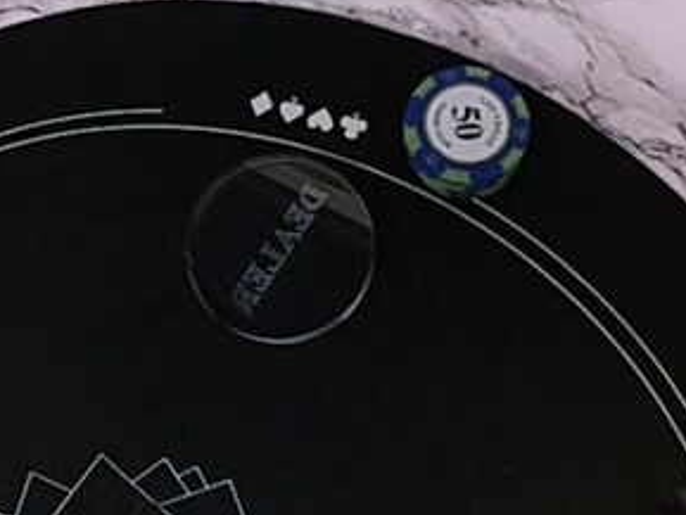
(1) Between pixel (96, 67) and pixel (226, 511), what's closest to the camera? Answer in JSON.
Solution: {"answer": "pixel (226, 511)"}
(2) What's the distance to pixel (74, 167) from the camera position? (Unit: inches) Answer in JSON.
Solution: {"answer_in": 10.9}
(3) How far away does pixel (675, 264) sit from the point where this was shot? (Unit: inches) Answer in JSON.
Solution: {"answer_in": 10.1}
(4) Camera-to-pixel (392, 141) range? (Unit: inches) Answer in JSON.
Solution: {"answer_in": 10.7}
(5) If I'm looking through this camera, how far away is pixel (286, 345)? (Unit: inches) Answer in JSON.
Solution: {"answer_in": 10.1}
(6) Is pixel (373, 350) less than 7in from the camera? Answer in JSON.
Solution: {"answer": false}
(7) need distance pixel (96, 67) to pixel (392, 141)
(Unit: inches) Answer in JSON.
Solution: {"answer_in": 4.4}
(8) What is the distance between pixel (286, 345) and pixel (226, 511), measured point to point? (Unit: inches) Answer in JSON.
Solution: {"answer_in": 2.2}
